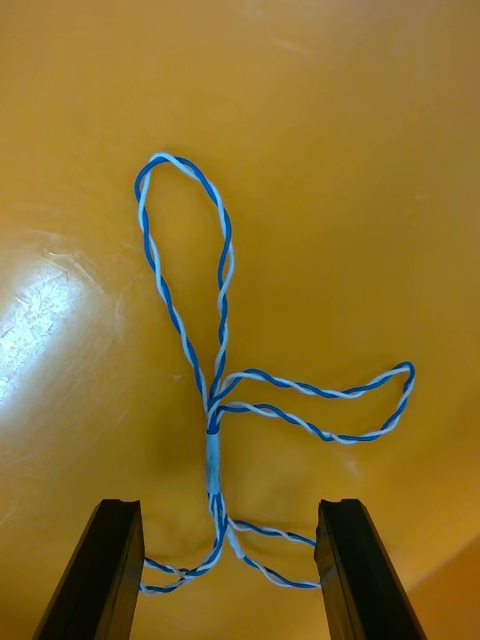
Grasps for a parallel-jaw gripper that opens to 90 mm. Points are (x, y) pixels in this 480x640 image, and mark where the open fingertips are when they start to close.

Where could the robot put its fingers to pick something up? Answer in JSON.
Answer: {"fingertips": [[288, 454], [341, 387]]}

